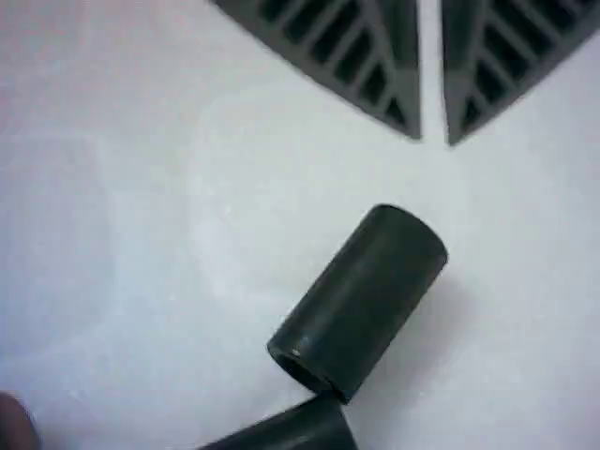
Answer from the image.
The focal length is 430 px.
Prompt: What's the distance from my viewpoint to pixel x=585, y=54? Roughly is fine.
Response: Approx. 158 mm

